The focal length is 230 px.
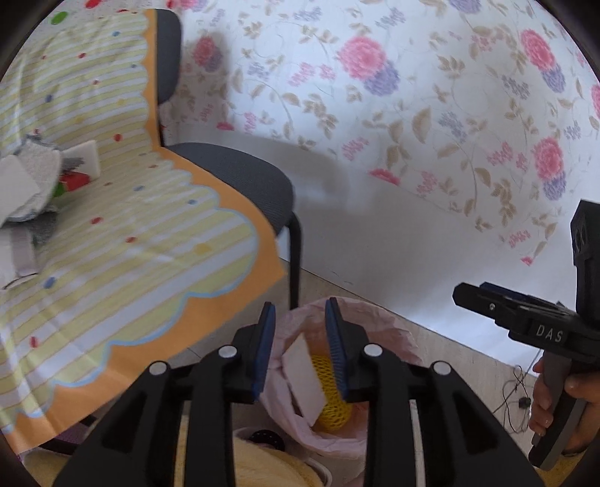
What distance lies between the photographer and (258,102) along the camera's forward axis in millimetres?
534

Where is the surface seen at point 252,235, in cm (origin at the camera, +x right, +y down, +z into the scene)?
(-4.5, -1.6, 21.8)

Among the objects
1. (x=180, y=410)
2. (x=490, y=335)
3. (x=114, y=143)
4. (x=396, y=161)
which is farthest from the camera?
(x=490, y=335)

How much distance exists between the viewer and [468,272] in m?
0.531

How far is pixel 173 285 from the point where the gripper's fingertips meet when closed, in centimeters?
10.5

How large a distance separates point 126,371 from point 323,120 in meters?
0.591

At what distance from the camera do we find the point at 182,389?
0.062 meters

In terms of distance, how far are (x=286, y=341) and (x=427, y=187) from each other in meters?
0.456

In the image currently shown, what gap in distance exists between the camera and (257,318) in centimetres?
67.0

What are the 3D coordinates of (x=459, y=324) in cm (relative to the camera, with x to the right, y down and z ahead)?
(56.4, 25.6, 64.4)

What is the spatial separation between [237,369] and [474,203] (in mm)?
592

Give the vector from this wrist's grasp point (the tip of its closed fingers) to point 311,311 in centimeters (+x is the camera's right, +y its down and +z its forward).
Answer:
(1.9, 6.3, 24.8)

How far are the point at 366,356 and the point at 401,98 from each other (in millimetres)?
524

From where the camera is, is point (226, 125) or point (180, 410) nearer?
point (180, 410)

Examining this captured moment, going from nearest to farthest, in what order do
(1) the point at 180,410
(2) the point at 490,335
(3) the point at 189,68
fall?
(1) the point at 180,410 → (3) the point at 189,68 → (2) the point at 490,335

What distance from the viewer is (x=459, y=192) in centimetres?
43.7

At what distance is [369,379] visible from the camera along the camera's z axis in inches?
2.60

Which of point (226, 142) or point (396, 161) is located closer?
point (396, 161)

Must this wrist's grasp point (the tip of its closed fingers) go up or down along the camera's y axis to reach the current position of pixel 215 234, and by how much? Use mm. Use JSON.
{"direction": "up", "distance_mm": 51}

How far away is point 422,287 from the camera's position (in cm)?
63.8

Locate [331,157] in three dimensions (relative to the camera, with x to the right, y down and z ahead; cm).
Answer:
(8.1, -24.2, 54.8)

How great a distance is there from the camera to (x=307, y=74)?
1.437ft

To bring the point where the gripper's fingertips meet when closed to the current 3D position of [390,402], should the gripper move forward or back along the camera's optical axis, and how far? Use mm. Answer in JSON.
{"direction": "back", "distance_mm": 79}

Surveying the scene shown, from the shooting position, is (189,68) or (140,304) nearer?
(140,304)

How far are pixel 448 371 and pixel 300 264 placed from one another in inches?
12.06

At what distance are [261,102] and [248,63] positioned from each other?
0.131 meters

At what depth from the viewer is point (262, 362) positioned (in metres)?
0.079
